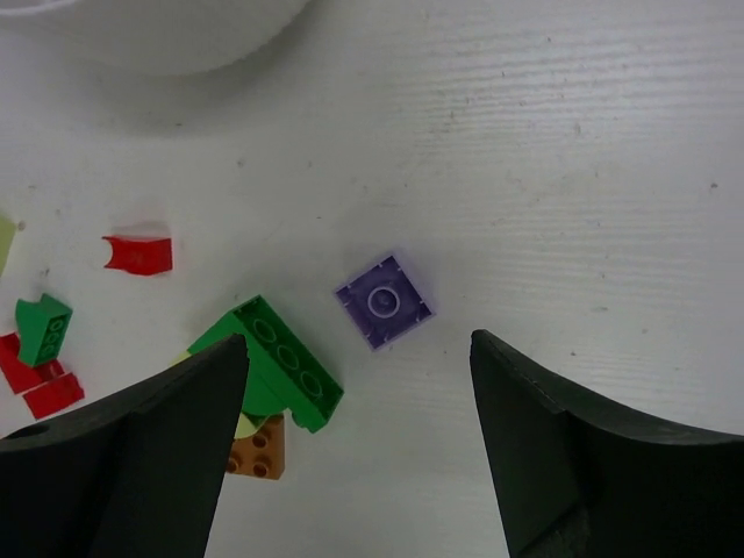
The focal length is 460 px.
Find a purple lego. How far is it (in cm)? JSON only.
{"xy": [384, 302], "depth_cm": 19.1}
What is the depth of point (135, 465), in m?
0.08
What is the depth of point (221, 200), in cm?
21.6
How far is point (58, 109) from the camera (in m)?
0.22
